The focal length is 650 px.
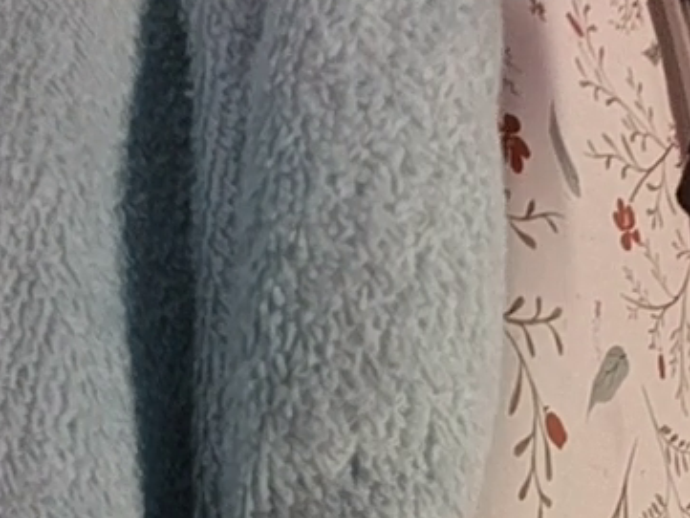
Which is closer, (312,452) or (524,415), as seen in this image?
(312,452)

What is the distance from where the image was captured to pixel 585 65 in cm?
22.0

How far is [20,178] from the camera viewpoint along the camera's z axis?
0.278 feet

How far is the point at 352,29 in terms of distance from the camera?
0.305 ft

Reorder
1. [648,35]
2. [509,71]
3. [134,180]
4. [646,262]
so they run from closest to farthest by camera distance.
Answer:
[134,180], [509,71], [646,262], [648,35]

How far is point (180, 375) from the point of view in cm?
9.5

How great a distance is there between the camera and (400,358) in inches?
3.14

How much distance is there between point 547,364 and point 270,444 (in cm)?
10.3

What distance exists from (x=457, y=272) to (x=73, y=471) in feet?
0.190

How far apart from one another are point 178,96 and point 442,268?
0.055 metres

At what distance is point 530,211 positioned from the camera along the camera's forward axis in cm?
17.1

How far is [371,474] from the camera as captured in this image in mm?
74

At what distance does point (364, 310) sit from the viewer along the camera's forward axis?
81 millimetres

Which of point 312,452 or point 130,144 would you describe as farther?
point 130,144

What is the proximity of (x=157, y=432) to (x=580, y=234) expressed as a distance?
0.140m

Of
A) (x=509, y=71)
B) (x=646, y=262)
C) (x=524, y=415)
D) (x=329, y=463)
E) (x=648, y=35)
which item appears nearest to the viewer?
(x=329, y=463)

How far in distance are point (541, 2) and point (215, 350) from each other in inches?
7.14

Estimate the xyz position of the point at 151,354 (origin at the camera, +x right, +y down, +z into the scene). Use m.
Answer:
(-0.029, 0.014, 0.093)

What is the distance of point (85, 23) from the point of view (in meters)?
0.098

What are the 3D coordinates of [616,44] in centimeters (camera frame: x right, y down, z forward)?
(11.3, -9.0, 24.7)

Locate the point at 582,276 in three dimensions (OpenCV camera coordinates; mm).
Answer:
(68, 4, 179)

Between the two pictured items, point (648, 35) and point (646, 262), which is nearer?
point (646, 262)
